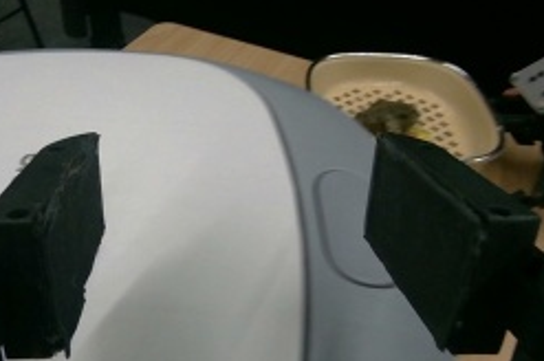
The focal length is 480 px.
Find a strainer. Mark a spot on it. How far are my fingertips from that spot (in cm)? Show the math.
Where the fingertips would meet: at (247, 189), depth ~ 11.2 cm
Strainer: at (355, 78), depth ~ 43.1 cm
Ahead = object depth - fingertip depth = 43.1 - 11.2 = 31.9 cm
Right of the fingertips ~ 12.6 cm
Down from the fingertips ~ -9.5 cm
Straight-line distance = sqrt(ahead**2 + right**2 + down**2) = sqrt(31.9**2 + 12.6**2 + (-9.5)**2) = 35.6 cm
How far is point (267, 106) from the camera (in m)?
0.174
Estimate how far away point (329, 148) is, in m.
0.157
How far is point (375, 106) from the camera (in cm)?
40.1
